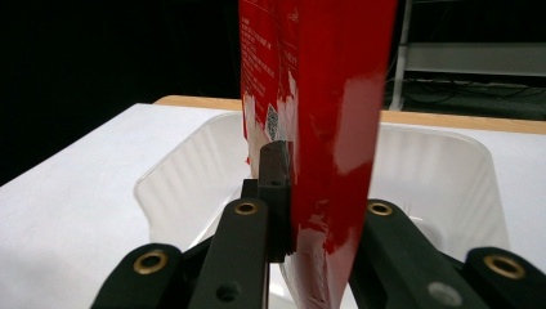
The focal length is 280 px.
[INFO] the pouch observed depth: 51 mm
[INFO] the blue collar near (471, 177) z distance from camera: not visible
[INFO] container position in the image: (174, 180)
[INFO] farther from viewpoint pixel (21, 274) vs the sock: not found
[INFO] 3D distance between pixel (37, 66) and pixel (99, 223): 750 mm
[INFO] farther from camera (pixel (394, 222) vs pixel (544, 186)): pixel (544, 186)
